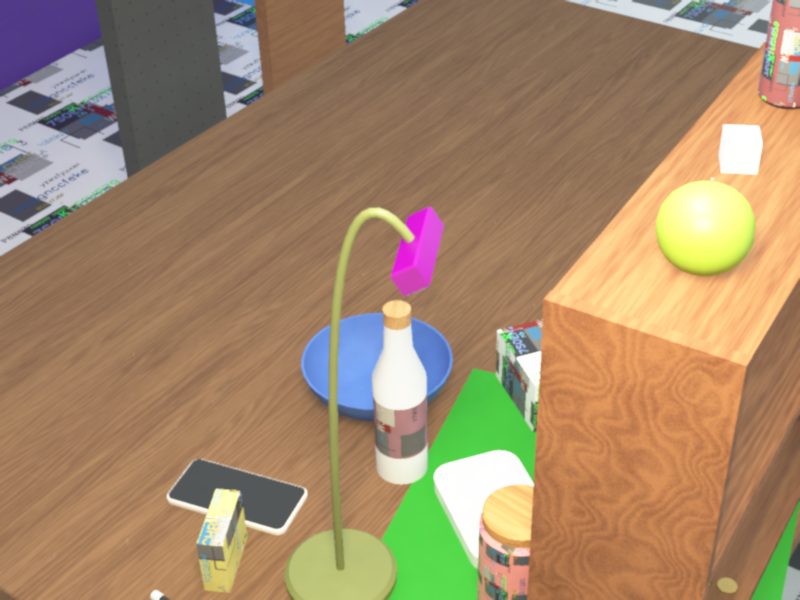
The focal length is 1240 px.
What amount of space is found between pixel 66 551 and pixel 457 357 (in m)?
0.55

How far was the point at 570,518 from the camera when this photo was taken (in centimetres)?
104.2

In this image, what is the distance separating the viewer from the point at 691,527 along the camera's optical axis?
38.24 inches

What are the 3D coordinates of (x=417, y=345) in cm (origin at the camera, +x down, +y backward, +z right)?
(5.8, -158.8, 2.2)

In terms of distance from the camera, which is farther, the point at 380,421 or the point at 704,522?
the point at 380,421

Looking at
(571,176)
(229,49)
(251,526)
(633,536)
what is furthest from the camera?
(229,49)

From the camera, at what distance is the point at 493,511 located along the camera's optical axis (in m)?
1.19

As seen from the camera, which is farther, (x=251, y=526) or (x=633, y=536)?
(x=251, y=526)

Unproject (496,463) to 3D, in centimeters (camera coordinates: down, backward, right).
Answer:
(19.1, -144.9, 11.3)

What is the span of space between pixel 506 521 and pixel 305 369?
1.383ft

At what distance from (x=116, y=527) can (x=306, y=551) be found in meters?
0.23

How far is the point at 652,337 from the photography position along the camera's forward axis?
891mm

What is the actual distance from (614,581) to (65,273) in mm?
1025

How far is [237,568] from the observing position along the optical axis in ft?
4.38

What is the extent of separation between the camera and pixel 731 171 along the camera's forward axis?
106.4cm

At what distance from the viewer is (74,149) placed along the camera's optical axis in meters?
3.36

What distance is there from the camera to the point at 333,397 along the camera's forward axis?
1.16m
